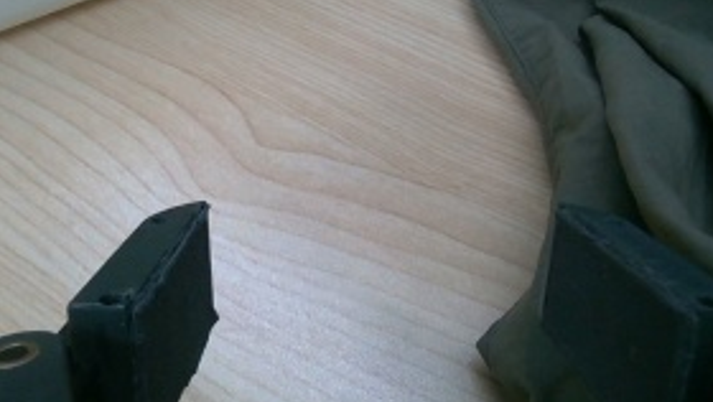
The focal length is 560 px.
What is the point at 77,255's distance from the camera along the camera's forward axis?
0.540ft

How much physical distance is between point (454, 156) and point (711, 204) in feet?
0.23

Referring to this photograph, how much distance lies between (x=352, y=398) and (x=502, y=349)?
0.130 ft

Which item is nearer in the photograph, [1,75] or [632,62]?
[632,62]

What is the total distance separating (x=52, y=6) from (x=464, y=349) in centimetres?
21.2

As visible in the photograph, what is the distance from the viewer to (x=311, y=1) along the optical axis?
0.23 metres

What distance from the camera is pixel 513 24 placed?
198 millimetres

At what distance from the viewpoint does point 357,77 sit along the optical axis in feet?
0.66

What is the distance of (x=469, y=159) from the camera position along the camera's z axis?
18.0 cm

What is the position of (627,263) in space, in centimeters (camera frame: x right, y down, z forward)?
(3.7, 0.9, 7.7)

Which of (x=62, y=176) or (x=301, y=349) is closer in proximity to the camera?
(x=301, y=349)

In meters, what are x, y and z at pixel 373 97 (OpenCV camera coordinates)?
(0.006, -0.036, 0.196)

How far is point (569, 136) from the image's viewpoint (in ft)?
0.51

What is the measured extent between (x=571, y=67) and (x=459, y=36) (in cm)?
5.5

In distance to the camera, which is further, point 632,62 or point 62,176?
point 62,176

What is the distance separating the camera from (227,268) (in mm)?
161

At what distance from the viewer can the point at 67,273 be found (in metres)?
0.16

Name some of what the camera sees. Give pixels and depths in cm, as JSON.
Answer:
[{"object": "cloth", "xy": [709, 90], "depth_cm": 14.3}]
